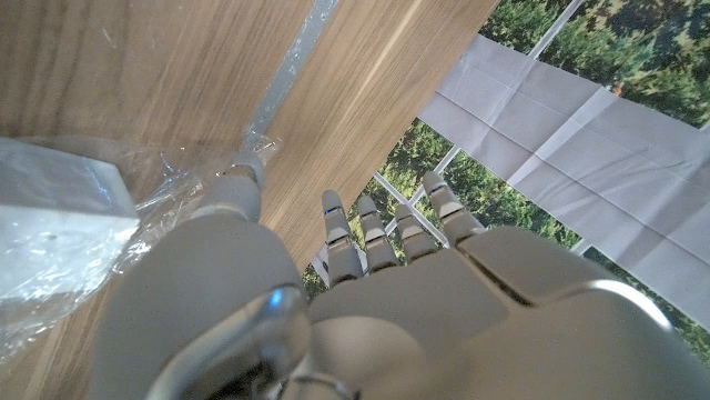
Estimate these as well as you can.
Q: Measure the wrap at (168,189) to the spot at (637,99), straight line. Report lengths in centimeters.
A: 51.4 centimeters
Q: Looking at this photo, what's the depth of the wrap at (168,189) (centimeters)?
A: 20.0 centimeters
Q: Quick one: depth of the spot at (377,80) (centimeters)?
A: 29.6 centimeters
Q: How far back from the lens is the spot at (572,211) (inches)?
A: 12.5 inches
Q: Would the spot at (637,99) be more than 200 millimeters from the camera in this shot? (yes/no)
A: yes
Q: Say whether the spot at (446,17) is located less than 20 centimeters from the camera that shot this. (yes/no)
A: no
